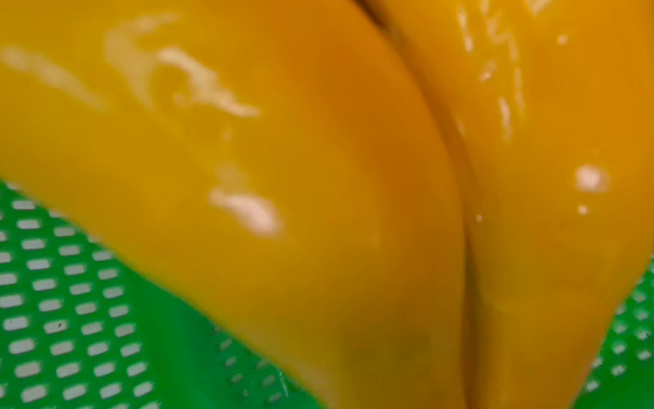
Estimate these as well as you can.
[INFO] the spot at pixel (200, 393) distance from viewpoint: 9.6 in
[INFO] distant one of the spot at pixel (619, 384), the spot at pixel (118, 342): the spot at pixel (118, 342)
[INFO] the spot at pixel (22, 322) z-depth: 8.4 in
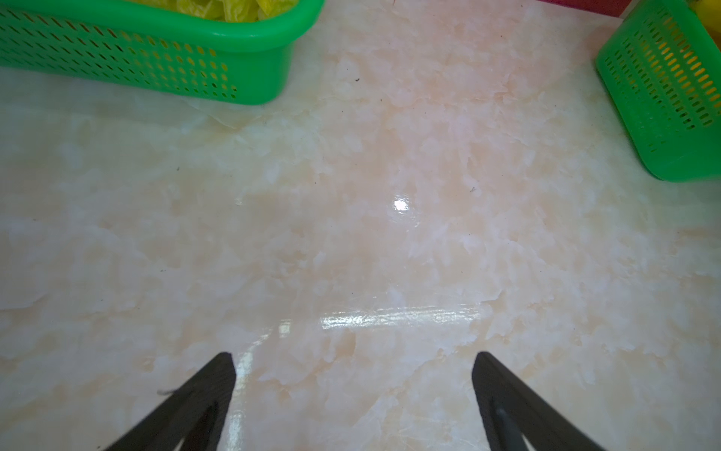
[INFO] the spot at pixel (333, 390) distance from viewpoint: 7.2 in
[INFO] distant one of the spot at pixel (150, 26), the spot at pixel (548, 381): the spot at pixel (548, 381)
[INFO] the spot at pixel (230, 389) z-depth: 3.6 in
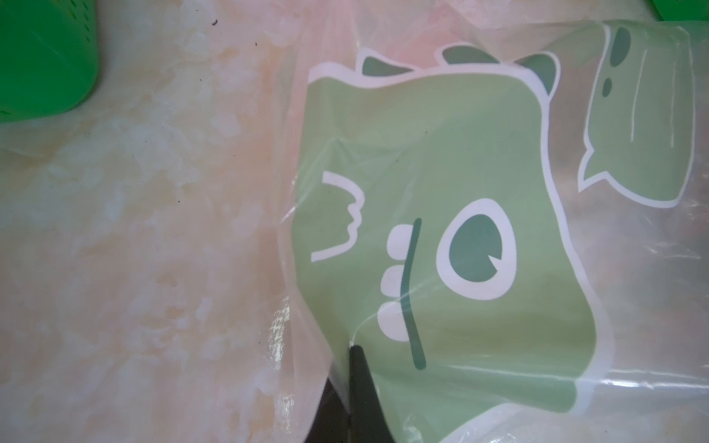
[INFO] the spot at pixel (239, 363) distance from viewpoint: 5.6 in
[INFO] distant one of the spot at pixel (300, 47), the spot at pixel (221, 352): the spot at pixel (300, 47)
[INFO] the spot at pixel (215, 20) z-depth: 7.0 in
